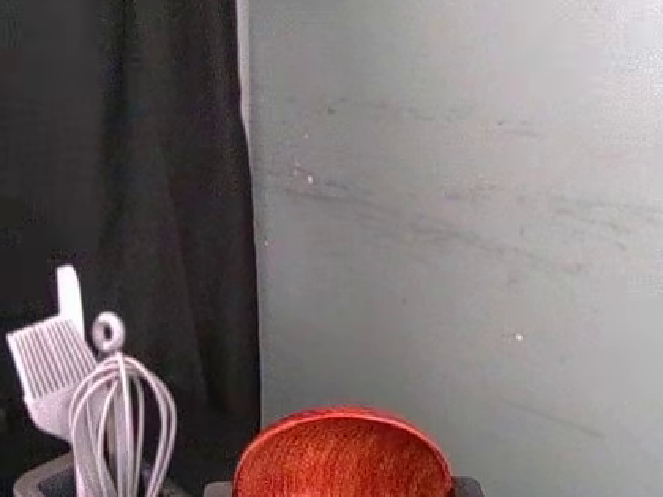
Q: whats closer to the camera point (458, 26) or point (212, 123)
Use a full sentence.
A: In the comparison between point (458, 26) and point (212, 123), the closer to the camera is point (458, 26).
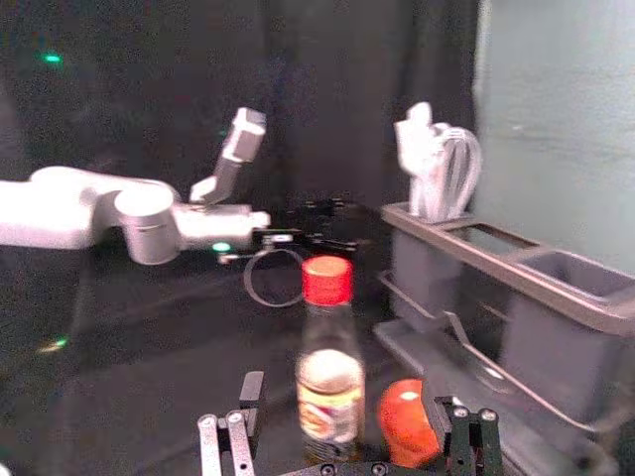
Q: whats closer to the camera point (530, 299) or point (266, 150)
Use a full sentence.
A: In the comparison between point (530, 299) and point (266, 150), the closer to the camera is point (530, 299).
